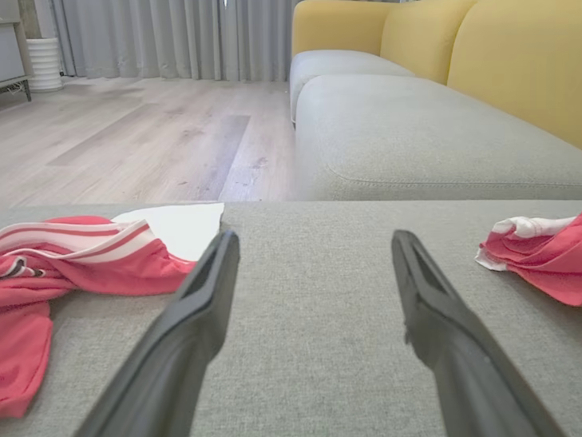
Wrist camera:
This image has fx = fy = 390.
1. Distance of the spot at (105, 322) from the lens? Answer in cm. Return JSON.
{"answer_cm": 25.2}
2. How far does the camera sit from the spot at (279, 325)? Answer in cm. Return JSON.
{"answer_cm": 24.7}
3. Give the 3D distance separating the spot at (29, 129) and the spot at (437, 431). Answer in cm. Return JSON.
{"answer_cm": 239.2}
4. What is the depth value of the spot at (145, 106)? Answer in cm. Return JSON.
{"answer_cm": 249.6}
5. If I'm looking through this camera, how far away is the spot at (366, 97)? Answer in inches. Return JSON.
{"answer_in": 40.0}
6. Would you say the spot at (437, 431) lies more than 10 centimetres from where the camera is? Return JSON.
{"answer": true}
